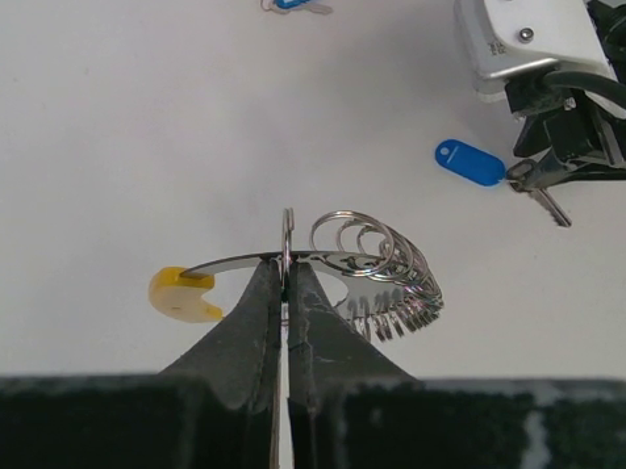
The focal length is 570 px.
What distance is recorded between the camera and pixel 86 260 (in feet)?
1.375

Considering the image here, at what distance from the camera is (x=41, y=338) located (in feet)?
1.333

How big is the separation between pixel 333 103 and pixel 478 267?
16.0 cm

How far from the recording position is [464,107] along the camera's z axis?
40.1cm

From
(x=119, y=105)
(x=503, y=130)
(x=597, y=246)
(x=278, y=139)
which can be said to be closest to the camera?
(x=597, y=246)

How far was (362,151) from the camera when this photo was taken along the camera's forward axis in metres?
0.405

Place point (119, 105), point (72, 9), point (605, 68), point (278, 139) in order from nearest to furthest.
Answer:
point (605, 68)
point (278, 139)
point (119, 105)
point (72, 9)

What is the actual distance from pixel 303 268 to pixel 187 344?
269 millimetres

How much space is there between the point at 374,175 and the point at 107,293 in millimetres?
210

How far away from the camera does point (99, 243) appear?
16.60 inches

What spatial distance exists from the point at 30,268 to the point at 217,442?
43.6cm

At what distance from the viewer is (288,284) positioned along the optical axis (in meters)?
0.126

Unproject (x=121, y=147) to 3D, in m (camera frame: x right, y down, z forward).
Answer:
(-0.153, -0.069, 0.445)

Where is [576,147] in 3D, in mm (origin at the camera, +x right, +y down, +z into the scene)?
(116, -38, 252)

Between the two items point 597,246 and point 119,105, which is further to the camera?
point 119,105

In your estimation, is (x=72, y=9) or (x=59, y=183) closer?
(x=59, y=183)

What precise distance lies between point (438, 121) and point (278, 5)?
0.556 ft

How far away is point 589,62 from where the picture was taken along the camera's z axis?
0.206 metres

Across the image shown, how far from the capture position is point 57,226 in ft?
1.423

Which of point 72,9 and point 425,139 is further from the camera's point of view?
point 72,9

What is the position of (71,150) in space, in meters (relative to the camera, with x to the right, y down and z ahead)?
(-0.198, -0.069, 0.454)

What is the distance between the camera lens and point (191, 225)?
16.21 inches

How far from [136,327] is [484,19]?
300mm
